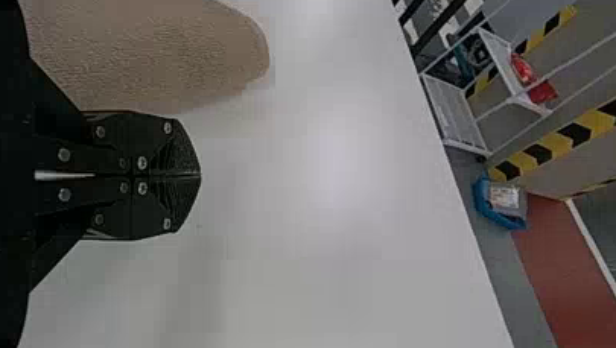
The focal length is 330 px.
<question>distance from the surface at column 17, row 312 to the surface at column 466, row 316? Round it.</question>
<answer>12 inches</answer>
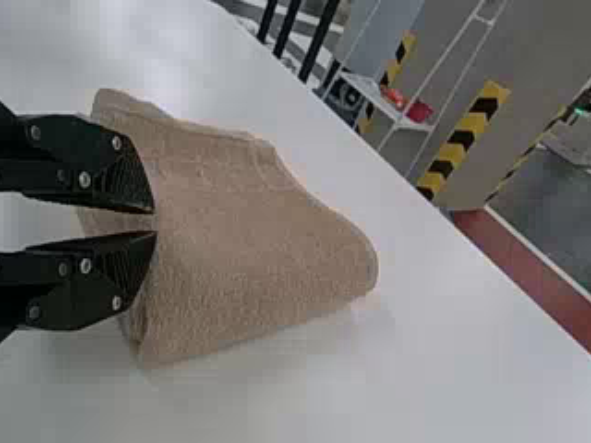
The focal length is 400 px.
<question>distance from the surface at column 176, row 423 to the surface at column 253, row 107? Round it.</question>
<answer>17 inches</answer>
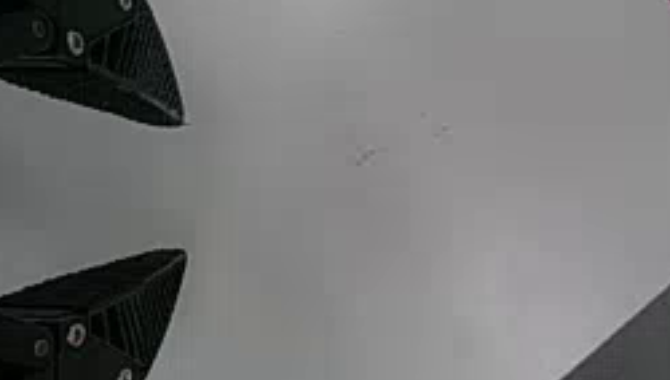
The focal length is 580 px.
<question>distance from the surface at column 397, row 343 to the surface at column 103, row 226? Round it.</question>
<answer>5 inches</answer>
